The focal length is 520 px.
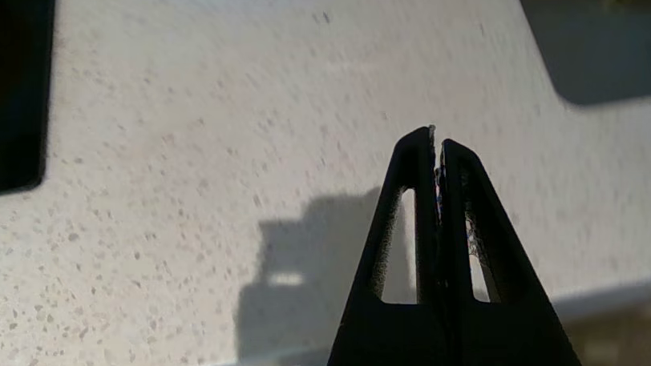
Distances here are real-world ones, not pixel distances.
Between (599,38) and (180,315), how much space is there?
544 mm

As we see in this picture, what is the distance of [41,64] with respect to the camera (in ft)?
1.042

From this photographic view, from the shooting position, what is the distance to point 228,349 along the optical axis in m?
0.253

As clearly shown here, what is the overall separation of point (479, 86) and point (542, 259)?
0.107m

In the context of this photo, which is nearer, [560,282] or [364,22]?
[560,282]

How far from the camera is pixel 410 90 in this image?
30.1cm

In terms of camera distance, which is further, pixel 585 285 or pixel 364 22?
pixel 364 22

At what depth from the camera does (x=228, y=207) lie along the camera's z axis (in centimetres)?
28.0

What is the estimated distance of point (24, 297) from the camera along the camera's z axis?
0.880 feet

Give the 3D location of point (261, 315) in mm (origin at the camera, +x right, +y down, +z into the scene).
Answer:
(-30, 64, 258)

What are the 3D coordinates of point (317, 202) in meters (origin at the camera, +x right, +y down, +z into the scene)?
(-0.004, 0.010, 0.278)

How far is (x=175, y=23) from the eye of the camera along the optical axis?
1.072ft

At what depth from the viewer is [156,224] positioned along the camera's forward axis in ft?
0.914

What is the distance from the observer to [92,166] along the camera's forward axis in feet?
0.962

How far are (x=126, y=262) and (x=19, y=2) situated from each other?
0.186m

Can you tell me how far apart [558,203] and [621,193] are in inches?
1.45

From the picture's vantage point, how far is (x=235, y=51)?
317 mm

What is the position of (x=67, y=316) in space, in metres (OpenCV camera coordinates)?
(-0.122, 0.064, 0.263)

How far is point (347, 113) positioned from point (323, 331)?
0.120 metres

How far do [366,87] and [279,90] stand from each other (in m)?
0.051
